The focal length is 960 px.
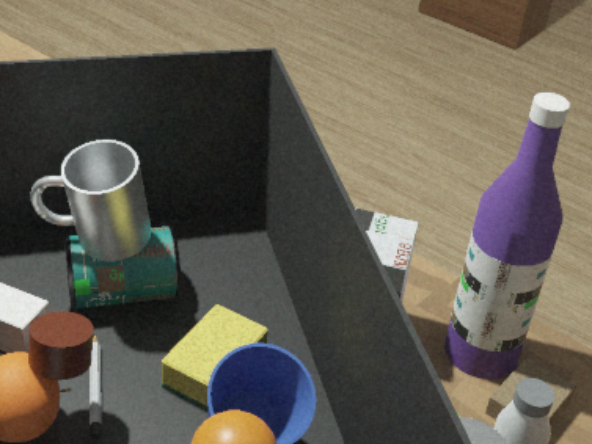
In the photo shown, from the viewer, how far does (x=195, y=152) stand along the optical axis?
1062 millimetres

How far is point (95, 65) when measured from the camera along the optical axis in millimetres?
962

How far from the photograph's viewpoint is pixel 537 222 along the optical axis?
0.845 m

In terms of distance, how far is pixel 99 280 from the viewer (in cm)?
94.5

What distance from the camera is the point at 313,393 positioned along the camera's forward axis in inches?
31.76

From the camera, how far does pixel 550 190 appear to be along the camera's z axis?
84.2 centimetres

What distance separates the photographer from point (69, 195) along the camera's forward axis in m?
0.885

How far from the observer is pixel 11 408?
80.4cm
